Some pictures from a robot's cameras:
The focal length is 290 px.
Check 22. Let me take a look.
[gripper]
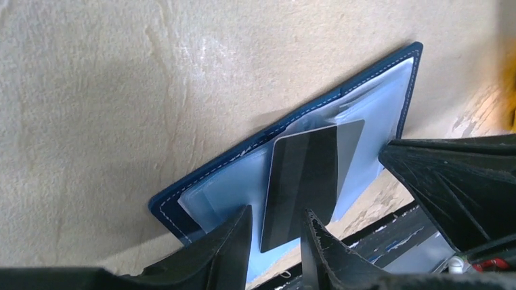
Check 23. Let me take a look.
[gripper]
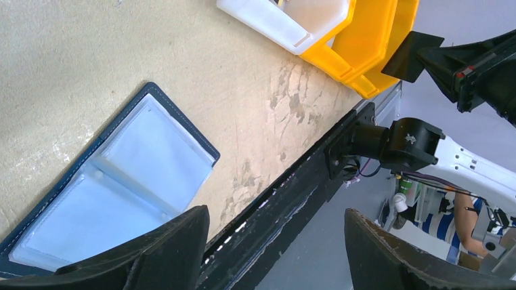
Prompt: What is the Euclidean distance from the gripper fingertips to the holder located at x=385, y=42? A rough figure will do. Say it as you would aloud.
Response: Three hundred forty-six millimetres

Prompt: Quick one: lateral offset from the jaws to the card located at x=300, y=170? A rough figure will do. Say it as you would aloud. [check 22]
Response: Right: thirteen millimetres

